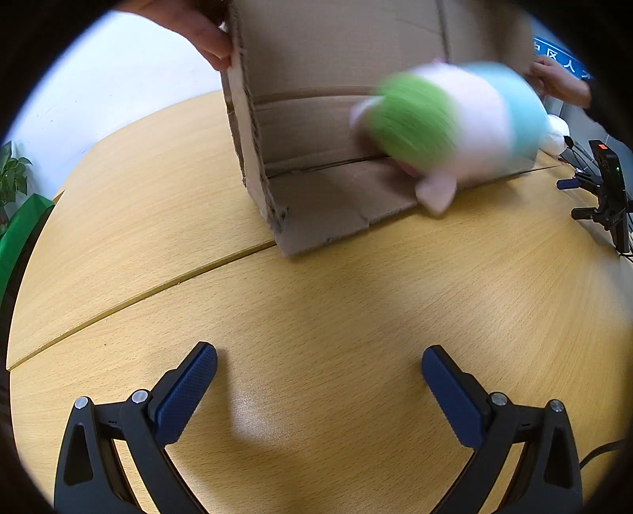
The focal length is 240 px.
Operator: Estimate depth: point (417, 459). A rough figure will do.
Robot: 8 cm or so.
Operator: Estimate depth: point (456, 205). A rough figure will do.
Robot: 19 cm or so.
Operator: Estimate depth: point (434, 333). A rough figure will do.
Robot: 12 cm or so.
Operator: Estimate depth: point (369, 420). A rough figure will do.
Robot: 10 cm or so.
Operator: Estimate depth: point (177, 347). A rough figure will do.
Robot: 11 cm or so.
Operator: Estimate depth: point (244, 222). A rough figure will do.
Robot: 17 cm or so.
